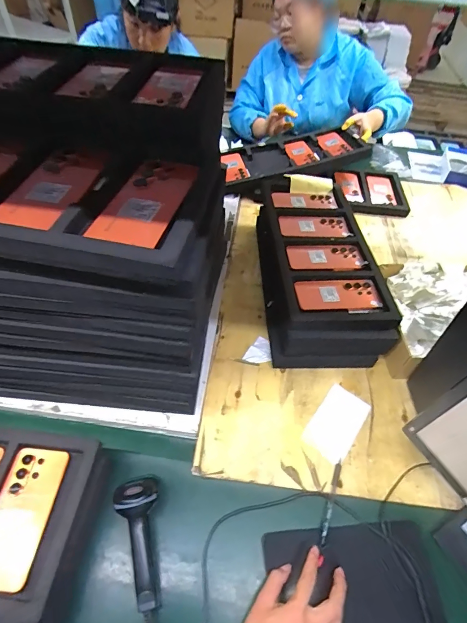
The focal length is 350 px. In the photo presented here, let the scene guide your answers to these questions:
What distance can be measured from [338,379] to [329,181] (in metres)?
0.544

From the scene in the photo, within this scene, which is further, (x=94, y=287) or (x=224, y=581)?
(x=224, y=581)

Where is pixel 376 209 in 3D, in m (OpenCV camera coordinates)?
(0.440, -0.314, 1.090)

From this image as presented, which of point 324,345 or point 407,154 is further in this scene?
point 407,154

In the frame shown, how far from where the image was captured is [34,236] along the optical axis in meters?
0.341

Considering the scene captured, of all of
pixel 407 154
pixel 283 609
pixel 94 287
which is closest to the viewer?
pixel 94 287

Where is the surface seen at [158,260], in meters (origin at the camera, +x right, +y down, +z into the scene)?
(-0.070, -0.047, 0.329)

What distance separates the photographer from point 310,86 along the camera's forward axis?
1295 millimetres

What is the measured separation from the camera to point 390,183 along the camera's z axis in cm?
116.9

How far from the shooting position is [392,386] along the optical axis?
728 millimetres

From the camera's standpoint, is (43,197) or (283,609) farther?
(283,609)

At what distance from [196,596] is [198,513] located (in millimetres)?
106

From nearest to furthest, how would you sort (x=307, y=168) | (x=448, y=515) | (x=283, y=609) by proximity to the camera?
(x=283, y=609)
(x=448, y=515)
(x=307, y=168)

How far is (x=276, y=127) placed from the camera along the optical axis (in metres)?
1.243

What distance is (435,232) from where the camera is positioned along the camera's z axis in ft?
3.393

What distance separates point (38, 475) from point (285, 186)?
827 millimetres

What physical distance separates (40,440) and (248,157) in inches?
39.46

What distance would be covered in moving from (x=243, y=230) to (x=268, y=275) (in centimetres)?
20.9

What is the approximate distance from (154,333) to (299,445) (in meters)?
0.359

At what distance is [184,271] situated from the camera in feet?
1.174

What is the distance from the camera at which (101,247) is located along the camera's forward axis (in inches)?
13.32

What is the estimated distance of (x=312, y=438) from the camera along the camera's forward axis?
0.644 metres

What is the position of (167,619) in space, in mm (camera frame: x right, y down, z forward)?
(-94, 434, 494)
